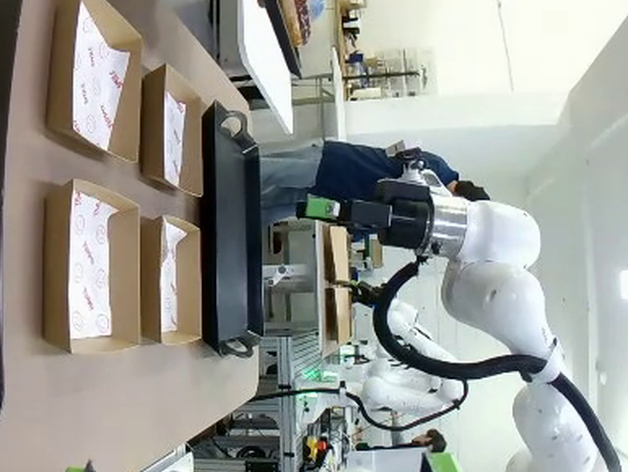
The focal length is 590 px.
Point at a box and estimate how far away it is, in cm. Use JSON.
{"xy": [124, 225], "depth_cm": 59.2}
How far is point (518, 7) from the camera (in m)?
4.332
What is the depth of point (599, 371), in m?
3.625
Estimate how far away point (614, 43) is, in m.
3.060
